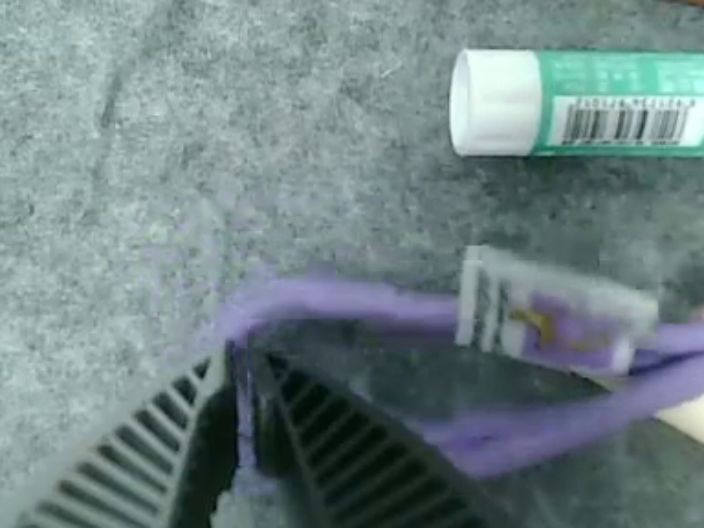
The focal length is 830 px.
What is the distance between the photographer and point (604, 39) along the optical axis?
6.80 inches

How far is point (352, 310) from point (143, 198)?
0.157 ft

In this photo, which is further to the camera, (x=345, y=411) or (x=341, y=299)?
(x=341, y=299)

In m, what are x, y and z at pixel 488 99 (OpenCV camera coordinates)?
(0.024, -0.029, 0.149)

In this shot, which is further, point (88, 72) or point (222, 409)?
point (88, 72)

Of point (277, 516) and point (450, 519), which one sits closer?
point (450, 519)

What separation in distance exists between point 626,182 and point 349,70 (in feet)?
0.20

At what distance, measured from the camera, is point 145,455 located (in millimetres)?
105

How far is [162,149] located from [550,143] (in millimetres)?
76

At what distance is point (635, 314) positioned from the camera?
14.2cm

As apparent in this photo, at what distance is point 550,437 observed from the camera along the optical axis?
0.476ft

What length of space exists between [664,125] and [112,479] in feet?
0.37

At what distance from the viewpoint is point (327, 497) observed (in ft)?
0.32

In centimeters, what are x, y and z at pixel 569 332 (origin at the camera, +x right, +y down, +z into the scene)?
(3.6, 1.1, 14.2)

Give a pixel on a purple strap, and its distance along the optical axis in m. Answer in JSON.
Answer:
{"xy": [341, 316], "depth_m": 0.156}

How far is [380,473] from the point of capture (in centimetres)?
10.0

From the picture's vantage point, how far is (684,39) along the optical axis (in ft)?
0.57

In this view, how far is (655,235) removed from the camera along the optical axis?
164mm

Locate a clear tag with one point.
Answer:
[554,312]
